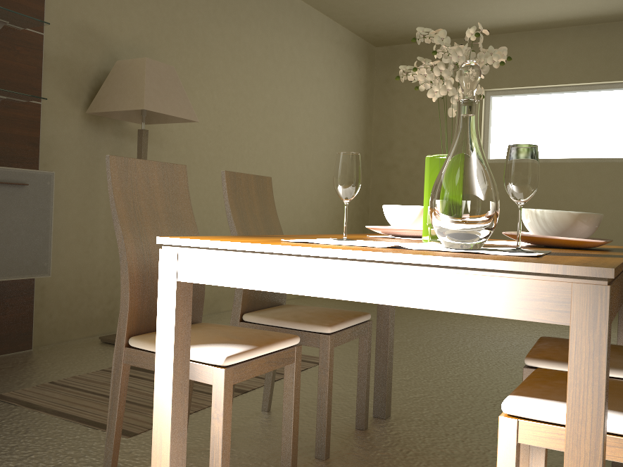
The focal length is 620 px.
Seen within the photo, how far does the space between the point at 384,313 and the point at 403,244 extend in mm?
1251

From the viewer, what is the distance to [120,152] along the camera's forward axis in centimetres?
424

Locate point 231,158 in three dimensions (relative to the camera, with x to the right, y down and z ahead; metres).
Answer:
(-0.68, -0.64, 5.31)

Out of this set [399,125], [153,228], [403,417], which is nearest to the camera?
[153,228]

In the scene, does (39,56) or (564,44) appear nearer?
(39,56)

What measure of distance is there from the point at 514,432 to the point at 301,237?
812 mm

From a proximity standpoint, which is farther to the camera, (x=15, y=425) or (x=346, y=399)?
(x=346, y=399)

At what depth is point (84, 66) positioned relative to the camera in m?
3.94

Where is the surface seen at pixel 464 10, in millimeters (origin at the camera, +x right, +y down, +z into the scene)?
(1559, -2263, 6289)

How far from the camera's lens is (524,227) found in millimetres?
6908

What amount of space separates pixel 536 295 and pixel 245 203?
1.58 metres

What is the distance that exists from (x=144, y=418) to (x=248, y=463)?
2.00ft

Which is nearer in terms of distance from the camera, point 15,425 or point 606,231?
point 15,425

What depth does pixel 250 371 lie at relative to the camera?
5.82 feet

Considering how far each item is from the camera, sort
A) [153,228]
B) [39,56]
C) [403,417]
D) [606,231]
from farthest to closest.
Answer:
[606,231]
[39,56]
[403,417]
[153,228]

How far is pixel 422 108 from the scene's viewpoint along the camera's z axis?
7485 millimetres

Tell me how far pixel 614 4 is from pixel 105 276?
525 cm

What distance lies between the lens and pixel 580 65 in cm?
661

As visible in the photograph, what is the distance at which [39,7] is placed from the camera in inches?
141

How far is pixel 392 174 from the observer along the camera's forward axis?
25.2ft

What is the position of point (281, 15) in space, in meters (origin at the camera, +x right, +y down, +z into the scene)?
(-0.29, -2.07, 5.87)

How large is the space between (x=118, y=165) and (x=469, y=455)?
1.60 meters

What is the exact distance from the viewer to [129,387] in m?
2.99
